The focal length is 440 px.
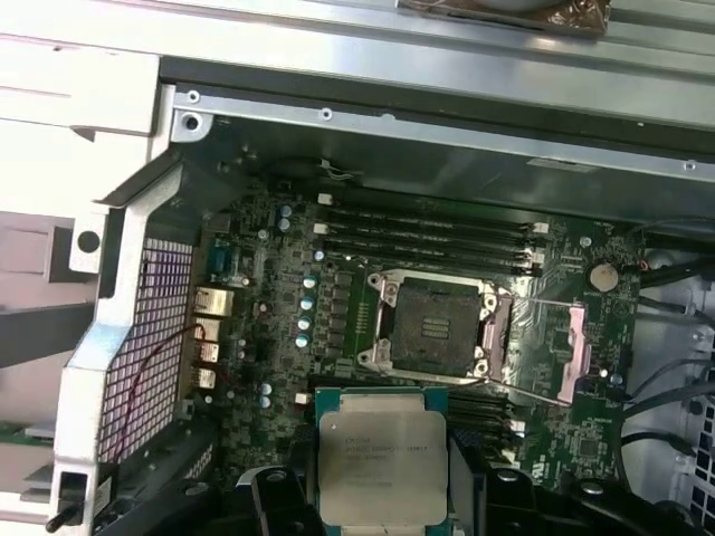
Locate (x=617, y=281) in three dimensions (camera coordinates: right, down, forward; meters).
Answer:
(0.186, 0.005, 0.312)

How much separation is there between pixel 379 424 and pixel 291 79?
0.128 meters

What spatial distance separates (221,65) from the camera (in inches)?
6.44

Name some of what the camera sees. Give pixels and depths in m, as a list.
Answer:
- black metal-framed socket (435,324): 0.314 m
- cpu (382,462): 0.148 m

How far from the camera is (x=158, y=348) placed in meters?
0.241

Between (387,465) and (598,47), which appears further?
(598,47)

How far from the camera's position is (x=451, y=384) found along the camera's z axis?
1.036ft

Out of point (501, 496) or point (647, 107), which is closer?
point (501, 496)

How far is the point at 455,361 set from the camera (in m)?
0.314

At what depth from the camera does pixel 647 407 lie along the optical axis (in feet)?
0.924

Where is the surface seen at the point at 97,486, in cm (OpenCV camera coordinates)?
(-9.9, 8.2, 16.8)

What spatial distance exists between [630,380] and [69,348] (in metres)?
0.403

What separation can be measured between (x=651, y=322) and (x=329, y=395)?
296 mm

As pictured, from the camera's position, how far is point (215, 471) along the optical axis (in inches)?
12.03

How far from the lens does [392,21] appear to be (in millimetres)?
337

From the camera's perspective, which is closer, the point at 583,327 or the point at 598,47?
the point at 583,327

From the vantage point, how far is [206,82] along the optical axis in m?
0.164

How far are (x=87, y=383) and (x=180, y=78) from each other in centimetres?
11.9
